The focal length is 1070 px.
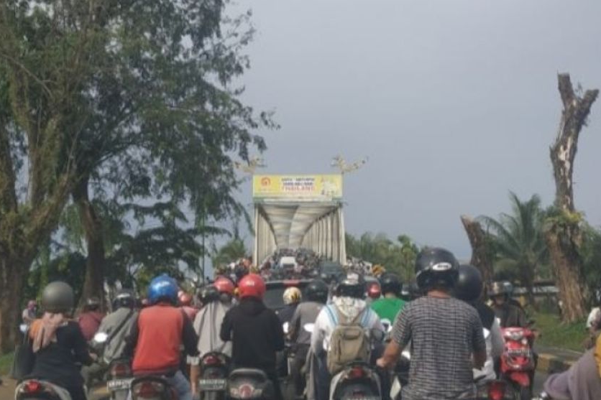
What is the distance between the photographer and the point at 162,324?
30.1 feet

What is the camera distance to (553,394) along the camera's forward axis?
4.16 meters

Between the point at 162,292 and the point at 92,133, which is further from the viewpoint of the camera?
the point at 92,133

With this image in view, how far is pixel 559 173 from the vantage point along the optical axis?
948 inches

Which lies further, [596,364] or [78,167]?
[78,167]

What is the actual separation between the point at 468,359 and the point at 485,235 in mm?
23432

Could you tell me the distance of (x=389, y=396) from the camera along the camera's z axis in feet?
29.2

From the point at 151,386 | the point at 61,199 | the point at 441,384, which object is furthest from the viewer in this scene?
the point at 61,199

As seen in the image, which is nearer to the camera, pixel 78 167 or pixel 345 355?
pixel 345 355

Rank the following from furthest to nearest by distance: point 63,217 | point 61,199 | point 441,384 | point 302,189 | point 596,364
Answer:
point 302,189 > point 63,217 > point 61,199 > point 441,384 > point 596,364

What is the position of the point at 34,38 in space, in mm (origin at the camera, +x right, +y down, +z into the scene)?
(-5465, -3320, 22054)

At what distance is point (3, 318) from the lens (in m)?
19.9

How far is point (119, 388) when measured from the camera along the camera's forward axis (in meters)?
10.0

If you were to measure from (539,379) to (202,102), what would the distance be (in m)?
9.86

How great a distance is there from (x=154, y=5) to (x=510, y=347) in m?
14.7

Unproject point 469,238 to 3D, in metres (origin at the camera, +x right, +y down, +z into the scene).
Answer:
(3.93, 0.88, 24.61)

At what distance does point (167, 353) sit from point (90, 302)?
5.59 meters

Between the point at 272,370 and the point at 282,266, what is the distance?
2262 centimetres

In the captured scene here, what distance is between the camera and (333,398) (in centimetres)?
856

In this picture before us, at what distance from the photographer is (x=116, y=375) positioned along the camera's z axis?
402 inches

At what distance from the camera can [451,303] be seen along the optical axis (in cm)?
593

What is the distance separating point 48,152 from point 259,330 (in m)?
11.8

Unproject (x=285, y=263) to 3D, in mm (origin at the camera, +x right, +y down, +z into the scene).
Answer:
(-493, 2021, 34047)
